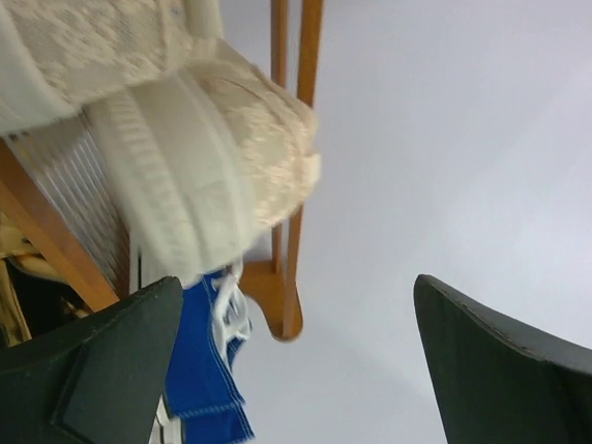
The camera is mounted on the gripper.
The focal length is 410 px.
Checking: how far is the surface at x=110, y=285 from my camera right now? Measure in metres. It's about 0.286 metres away.
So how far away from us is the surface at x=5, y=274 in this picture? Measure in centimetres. 27.2 centimetres.
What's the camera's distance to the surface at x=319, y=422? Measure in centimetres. Depth: 67.9 centimetres.
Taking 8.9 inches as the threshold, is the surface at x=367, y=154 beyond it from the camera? Yes
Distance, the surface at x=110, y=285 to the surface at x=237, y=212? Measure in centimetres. 17.7 centimetres
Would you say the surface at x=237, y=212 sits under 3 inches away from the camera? No
